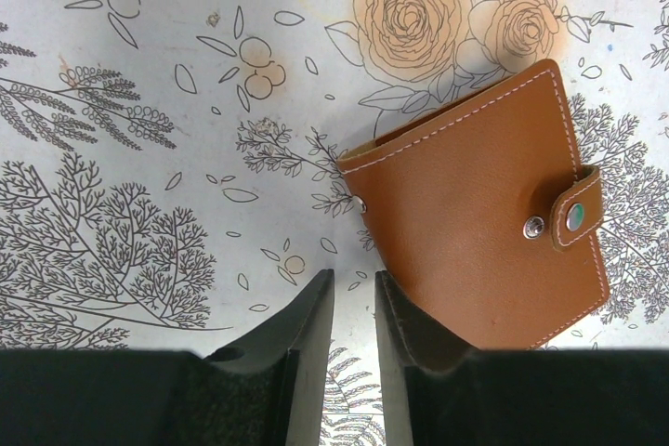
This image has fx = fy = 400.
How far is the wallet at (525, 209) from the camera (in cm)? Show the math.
Physical size ≈ 8.0 cm
Endpoints: (390, 273), (600, 175)
Apparent size = √((600 - 390)² + (273 - 175)²) = 232 px
Depth = focal length × physical size / apparent size = 400 × 8.0 / 232 = 13.8 cm
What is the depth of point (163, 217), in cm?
13.0
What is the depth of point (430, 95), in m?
0.14
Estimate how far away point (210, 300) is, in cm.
14.3
